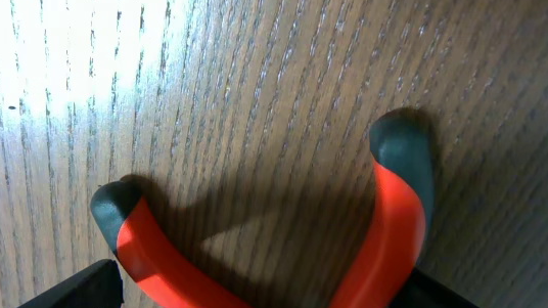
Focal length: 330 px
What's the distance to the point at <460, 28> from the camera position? 7.0 cm
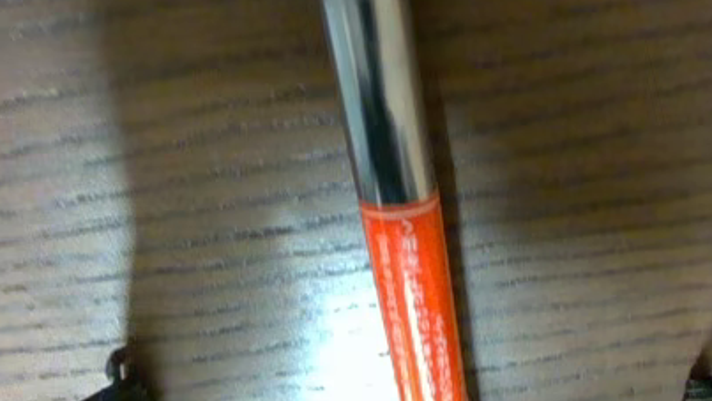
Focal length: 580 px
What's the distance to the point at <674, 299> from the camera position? 8.0 cm
